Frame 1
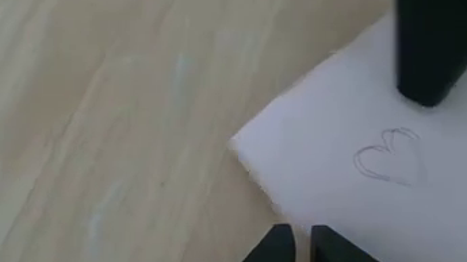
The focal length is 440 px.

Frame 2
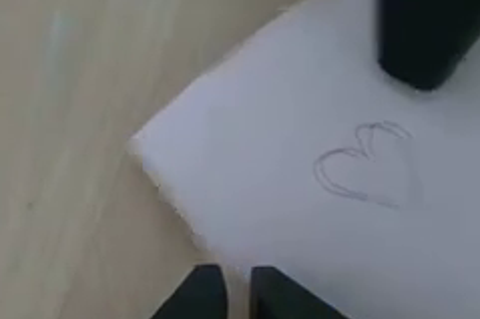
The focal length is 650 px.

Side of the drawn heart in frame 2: right.
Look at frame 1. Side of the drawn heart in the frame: right.
